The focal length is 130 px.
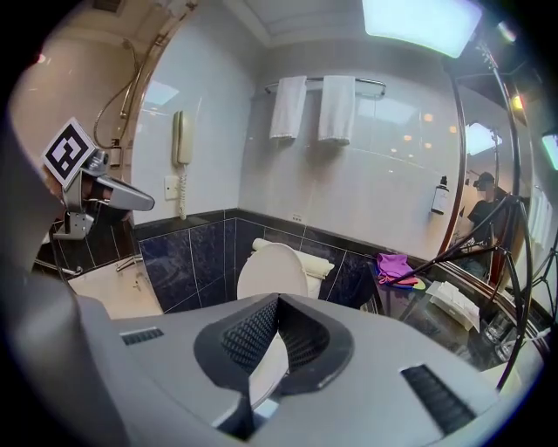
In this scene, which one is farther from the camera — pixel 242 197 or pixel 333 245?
pixel 242 197

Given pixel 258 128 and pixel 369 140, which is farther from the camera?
pixel 258 128

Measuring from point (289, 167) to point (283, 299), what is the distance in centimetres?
65.6

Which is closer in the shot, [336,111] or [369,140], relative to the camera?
[336,111]

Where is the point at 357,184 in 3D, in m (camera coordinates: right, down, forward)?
(0.351, -0.193, 0.527)

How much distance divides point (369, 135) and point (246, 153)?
664 mm

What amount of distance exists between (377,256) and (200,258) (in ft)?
3.02

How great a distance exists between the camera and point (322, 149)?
21.85 inches

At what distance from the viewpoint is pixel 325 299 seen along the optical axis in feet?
2.33

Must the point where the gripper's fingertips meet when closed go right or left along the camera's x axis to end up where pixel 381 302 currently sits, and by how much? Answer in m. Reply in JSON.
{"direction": "right", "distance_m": 0.332}

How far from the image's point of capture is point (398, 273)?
1.336 feet

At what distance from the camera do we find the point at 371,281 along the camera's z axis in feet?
1.50

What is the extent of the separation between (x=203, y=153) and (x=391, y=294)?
959 millimetres

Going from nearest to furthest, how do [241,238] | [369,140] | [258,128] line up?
[369,140]
[258,128]
[241,238]

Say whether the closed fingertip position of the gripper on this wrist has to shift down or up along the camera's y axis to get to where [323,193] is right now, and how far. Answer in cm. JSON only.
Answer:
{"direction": "up", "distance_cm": 21.6}

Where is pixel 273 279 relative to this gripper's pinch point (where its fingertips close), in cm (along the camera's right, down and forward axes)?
(-2.2, 18.1, 45.9)

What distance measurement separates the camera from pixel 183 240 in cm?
54.2

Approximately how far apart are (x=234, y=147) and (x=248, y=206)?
0.36 m

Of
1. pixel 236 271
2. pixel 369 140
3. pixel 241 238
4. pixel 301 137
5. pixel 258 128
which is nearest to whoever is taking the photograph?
pixel 369 140

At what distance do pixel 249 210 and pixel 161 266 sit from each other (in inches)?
21.93

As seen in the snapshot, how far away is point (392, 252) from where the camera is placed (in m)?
0.51

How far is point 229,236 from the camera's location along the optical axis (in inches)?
33.40

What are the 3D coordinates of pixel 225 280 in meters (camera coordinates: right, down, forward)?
(-0.409, 0.400, 0.912)

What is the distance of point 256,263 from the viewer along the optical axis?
59.0 cm

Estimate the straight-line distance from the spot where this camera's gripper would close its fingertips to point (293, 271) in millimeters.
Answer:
448

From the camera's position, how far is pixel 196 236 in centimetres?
60.8

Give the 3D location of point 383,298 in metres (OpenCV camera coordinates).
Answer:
(0.345, 0.235, 0.341)
